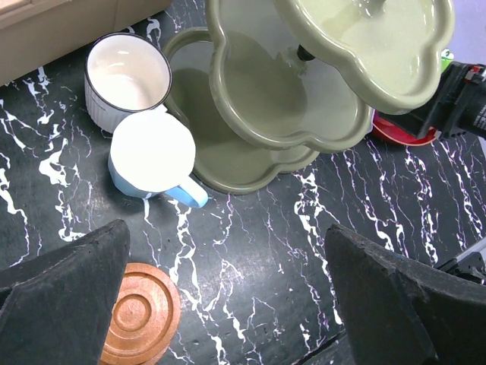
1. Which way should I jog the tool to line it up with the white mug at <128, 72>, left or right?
left
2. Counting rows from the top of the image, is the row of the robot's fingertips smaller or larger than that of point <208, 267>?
smaller
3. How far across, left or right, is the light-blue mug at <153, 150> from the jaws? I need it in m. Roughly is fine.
left by 0.07
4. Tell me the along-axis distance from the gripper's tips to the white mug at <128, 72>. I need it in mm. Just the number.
238
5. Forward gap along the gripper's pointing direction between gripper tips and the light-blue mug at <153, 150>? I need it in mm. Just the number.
150
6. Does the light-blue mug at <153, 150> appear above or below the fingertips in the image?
above
